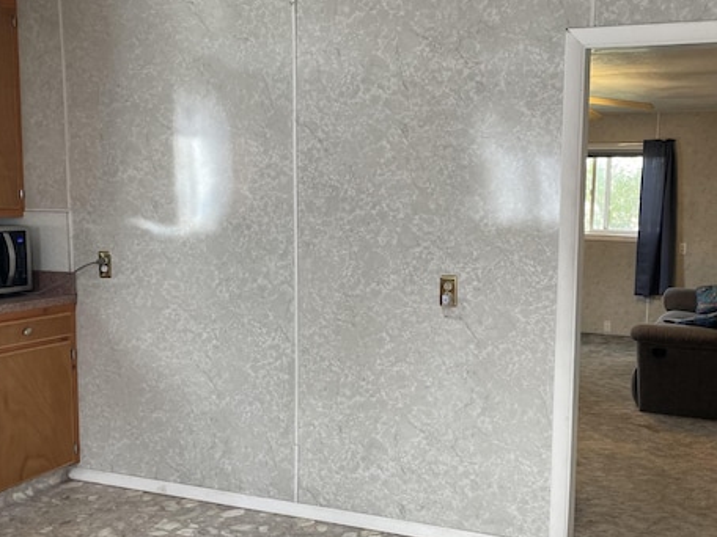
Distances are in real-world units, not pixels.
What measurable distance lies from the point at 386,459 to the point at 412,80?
5.09ft

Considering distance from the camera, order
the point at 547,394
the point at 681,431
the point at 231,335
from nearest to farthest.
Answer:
the point at 547,394 < the point at 231,335 < the point at 681,431

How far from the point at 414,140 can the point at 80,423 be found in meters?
2.20

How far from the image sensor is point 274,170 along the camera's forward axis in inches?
136

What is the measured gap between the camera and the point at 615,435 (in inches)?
187

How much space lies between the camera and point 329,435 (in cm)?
345

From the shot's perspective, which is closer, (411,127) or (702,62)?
(411,127)

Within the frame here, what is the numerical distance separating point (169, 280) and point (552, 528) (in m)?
2.00

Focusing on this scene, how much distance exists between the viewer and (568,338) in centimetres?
298

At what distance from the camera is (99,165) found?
3838mm

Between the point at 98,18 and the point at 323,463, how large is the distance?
2258 millimetres

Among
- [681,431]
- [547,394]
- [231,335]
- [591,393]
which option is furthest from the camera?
[591,393]

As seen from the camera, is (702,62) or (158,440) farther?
(702,62)

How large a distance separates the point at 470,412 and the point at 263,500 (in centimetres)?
109

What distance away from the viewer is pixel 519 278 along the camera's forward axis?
3.05 metres

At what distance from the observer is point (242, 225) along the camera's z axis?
3.55 meters

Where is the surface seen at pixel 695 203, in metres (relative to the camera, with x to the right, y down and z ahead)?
(3.33, -0.65, 7.74)

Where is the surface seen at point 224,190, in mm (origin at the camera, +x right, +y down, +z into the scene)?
(-585, -339, 3574)

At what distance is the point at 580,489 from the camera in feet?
12.6

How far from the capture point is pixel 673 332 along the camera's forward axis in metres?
5.03

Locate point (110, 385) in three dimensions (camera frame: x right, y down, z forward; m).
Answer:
(-1.19, 0.57, 3.94)

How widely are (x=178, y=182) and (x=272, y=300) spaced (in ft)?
2.29

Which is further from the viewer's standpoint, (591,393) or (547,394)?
(591,393)
